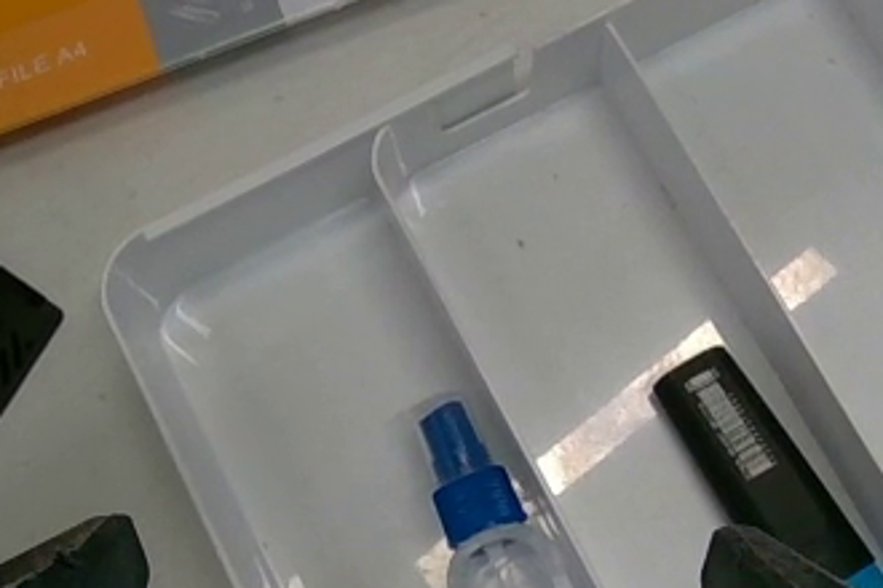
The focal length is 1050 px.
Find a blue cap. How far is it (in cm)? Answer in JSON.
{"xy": [472, 487], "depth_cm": 28.4}
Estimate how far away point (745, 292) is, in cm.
29.9
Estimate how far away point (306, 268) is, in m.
0.326
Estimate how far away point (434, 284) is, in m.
0.288
